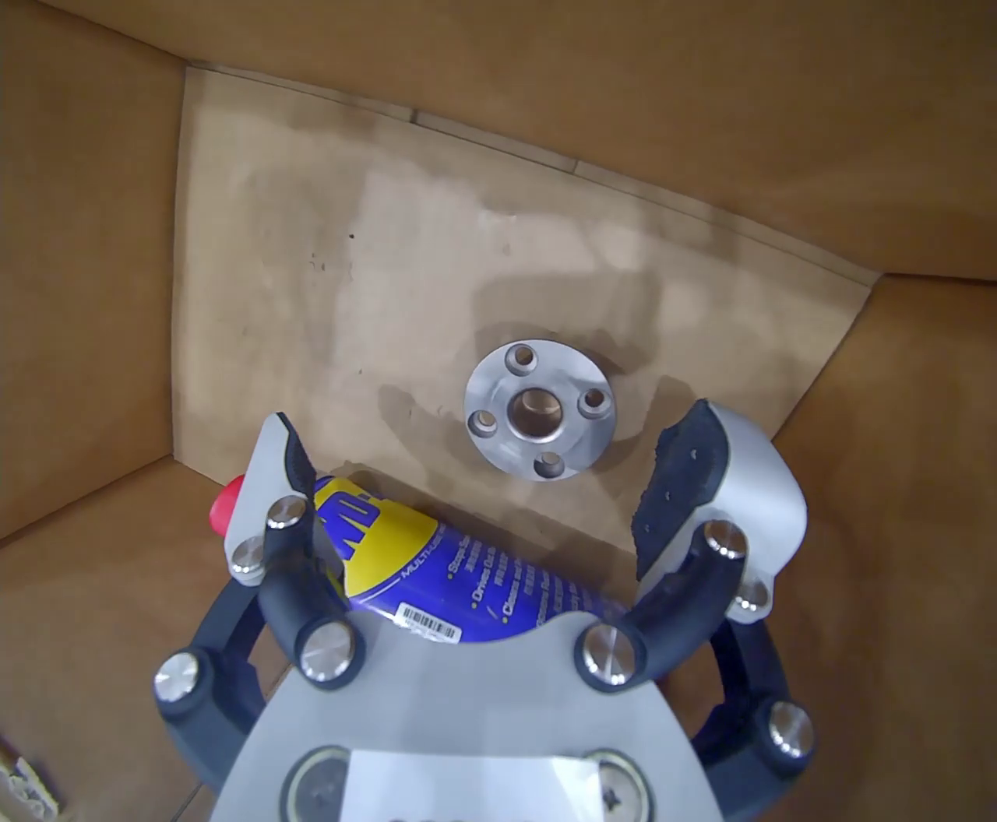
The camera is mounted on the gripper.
Operator: Give me the width of the round metal flange, please. (in millimetres) No need to be exact. Spell it out.
Robot: Fifty-five millimetres
Operator: depth of the spray can
(in millimetres) No need to be exact. Spell it out.
Robot: One hundred fifty-one millimetres
Operator: how far away is the cardboard box from the camera in this shot
(in millimetres) No need to be exact. Spell it out.
Robot: One hundred forty-six millimetres
